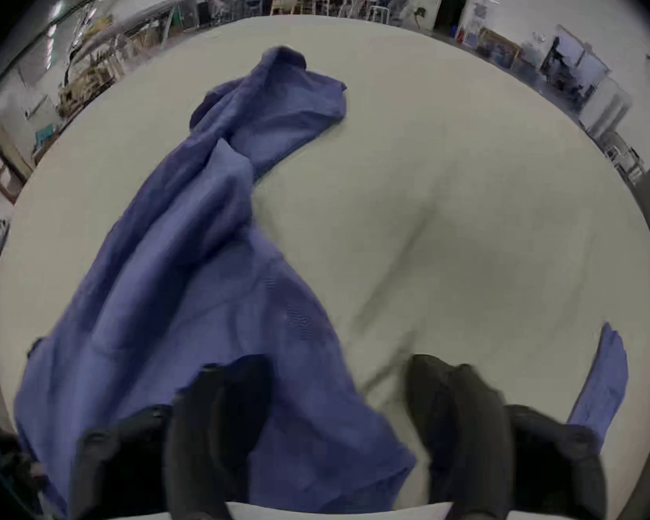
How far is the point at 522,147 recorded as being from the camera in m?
0.194

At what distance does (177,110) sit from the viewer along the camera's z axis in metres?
0.346

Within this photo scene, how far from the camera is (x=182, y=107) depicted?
1.135 ft

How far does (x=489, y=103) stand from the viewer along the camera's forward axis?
21.5 centimetres
